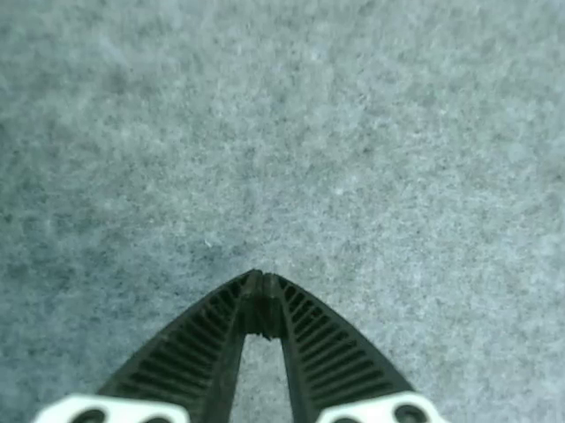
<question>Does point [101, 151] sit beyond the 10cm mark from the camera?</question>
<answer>Yes</answer>
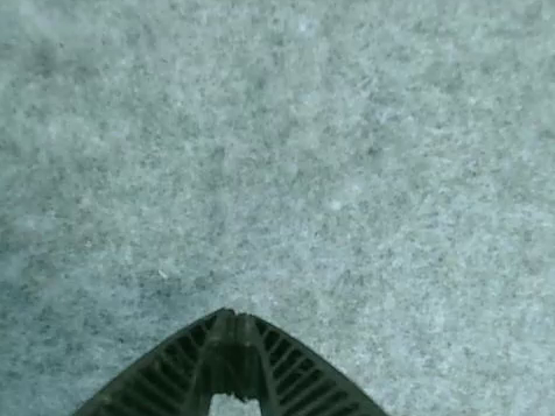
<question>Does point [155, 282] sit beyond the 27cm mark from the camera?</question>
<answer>No</answer>
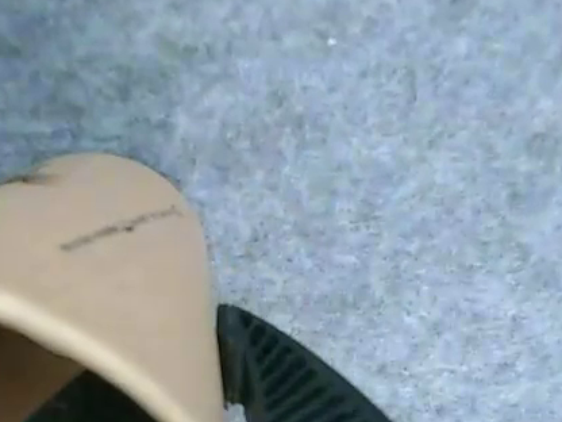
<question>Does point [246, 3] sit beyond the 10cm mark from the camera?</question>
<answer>Yes</answer>
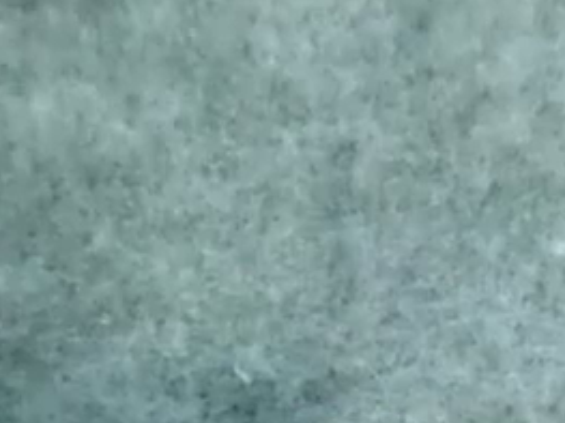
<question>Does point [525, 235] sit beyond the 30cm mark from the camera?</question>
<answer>No</answer>
